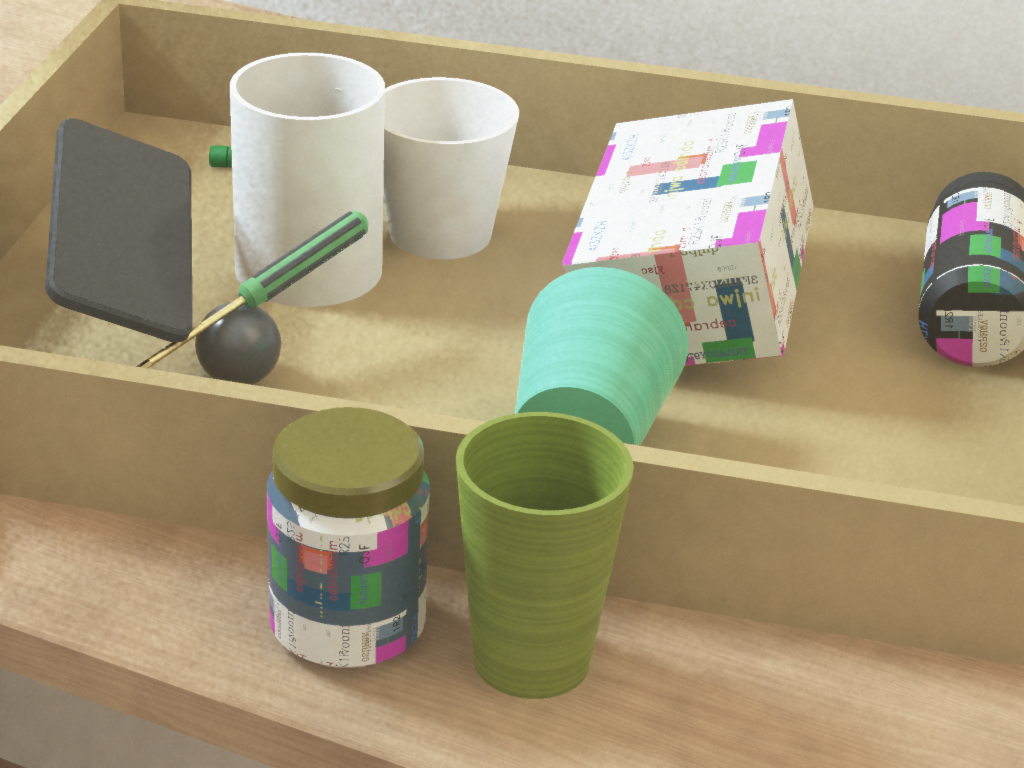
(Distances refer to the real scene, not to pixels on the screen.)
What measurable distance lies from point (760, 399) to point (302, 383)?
0.764 feet

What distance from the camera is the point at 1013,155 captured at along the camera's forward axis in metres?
1.226

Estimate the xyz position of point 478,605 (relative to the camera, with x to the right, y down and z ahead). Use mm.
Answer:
(-14, 91, 883)

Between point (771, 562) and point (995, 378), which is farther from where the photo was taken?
point (995, 378)

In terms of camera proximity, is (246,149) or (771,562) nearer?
(771,562)

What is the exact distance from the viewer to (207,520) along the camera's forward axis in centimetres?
98.6

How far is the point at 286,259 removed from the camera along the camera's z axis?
1069 millimetres

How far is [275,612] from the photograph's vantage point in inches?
35.82

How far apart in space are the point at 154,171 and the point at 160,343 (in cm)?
9.1

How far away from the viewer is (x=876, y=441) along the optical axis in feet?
3.501

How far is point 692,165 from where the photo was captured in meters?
1.136

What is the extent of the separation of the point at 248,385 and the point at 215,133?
1.305 feet

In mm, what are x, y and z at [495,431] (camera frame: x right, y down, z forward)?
(-7, 20, 887)

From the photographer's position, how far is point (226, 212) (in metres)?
1.232

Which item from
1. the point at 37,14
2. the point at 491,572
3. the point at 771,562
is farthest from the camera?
the point at 37,14

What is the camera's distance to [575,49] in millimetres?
1479

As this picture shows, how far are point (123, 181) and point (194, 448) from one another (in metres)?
0.199

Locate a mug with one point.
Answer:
[307, 168]
